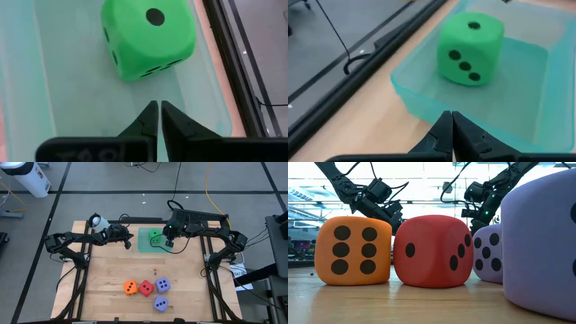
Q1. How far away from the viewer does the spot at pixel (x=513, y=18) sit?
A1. 31.1cm

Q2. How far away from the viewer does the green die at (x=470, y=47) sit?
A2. 20.4cm

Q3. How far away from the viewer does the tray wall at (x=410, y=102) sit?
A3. 21.3cm

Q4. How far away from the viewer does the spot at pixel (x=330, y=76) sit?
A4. 142.8cm

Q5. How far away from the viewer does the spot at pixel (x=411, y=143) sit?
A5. 20.5cm

